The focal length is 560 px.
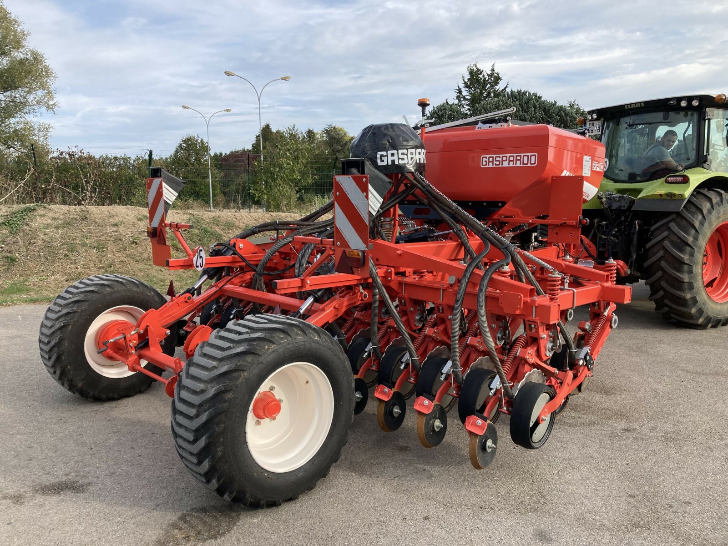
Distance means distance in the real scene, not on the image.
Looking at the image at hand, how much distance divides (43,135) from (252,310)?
21.0m

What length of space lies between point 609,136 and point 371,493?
564cm

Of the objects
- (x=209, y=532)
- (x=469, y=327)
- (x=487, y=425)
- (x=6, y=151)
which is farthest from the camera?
(x=6, y=151)

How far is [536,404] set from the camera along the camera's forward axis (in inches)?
116

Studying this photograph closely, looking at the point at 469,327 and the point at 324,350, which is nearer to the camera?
the point at 324,350

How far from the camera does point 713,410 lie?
377 cm

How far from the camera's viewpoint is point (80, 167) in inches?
517

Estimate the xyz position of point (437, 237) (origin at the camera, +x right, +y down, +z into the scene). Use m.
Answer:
(0.57, -0.27, 4.32)

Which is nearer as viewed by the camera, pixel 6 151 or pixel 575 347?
pixel 575 347

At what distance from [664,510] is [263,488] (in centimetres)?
186

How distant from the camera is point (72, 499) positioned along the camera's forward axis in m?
2.69

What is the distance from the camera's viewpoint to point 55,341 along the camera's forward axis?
351 cm

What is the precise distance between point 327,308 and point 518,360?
44.5 inches

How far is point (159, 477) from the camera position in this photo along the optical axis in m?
2.88

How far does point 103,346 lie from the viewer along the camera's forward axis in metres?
3.65

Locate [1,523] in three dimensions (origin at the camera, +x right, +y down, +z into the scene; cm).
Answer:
(-160, 111, 248)

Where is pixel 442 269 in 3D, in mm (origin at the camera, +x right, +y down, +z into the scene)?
(463, -20, 3338)

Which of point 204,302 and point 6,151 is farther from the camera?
point 6,151

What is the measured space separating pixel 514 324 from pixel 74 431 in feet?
9.03

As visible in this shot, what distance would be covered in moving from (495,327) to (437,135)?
1766 millimetres

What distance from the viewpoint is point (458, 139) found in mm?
4281

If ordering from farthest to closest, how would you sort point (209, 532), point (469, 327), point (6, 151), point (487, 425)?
point (6, 151) → point (469, 327) → point (487, 425) → point (209, 532)

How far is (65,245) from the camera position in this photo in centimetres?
905
